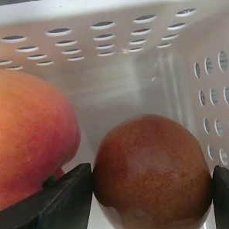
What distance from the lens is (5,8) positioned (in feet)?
0.296

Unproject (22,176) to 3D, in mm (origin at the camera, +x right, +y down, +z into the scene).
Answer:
(-29, 20, 100)

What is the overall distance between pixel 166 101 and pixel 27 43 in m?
0.088

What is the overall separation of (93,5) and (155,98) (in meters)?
0.088

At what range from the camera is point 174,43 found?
0.489 feet

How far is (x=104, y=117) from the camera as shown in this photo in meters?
0.173

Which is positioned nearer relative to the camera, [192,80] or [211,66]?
[211,66]

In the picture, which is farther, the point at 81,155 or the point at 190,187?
the point at 81,155

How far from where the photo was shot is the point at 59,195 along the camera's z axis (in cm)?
10.3

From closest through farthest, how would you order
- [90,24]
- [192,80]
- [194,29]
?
[90,24], [194,29], [192,80]

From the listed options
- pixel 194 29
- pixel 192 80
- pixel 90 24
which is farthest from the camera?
pixel 192 80

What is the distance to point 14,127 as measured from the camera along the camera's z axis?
0.332 feet

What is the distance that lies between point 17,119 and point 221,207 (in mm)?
83

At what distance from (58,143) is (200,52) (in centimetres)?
7.8

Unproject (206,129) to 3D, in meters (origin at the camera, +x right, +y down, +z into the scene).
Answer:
(0.048, 0.008, 0.155)

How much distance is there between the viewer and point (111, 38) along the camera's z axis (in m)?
0.124

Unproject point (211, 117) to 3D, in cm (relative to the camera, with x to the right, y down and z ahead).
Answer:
(4.7, 0.2, 14.4)

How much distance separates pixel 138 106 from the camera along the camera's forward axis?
0.173m

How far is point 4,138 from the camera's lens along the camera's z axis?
9.9 cm

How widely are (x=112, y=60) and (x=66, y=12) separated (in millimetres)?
69

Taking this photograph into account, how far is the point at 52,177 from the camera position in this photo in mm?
119

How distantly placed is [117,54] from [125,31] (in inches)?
1.35

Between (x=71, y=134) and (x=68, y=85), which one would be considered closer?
(x=71, y=134)
